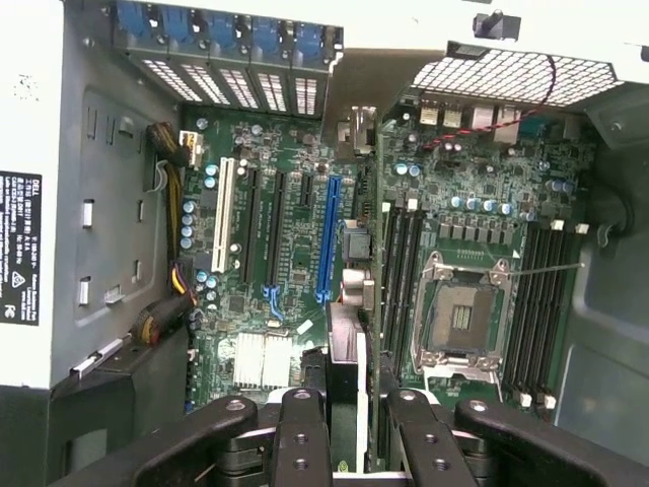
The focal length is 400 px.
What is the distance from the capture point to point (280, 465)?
0.250 feet

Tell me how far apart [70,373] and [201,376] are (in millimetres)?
143

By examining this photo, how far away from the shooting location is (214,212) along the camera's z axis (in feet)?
1.012

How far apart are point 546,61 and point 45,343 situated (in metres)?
0.275

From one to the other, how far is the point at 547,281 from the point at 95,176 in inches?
12.84

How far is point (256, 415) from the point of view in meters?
0.104

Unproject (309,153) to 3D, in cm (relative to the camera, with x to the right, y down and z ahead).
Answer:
(-1.1, -7.3, 30.9)

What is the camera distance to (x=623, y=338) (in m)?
0.277

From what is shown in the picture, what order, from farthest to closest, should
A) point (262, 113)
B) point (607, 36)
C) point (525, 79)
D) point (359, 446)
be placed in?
point (262, 113)
point (525, 79)
point (607, 36)
point (359, 446)

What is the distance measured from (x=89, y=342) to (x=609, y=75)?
12.24 inches

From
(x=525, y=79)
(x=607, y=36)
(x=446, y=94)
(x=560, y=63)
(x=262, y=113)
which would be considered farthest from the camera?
(x=262, y=113)

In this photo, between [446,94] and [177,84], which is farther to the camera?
[446,94]

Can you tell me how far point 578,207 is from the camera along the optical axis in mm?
322

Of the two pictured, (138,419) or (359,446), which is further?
(138,419)

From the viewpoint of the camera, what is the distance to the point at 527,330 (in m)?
0.326

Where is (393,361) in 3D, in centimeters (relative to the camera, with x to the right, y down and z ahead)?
(5.7, 9.2, 32.5)

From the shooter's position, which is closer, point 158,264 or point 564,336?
point 158,264

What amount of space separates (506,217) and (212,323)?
9.85 inches

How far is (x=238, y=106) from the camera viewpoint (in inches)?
11.48

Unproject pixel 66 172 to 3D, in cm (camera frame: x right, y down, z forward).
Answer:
(-11.1, -3.3, 17.1)

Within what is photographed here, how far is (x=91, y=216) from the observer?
19.5 cm

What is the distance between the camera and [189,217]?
0.995ft

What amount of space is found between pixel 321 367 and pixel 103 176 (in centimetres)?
15.1
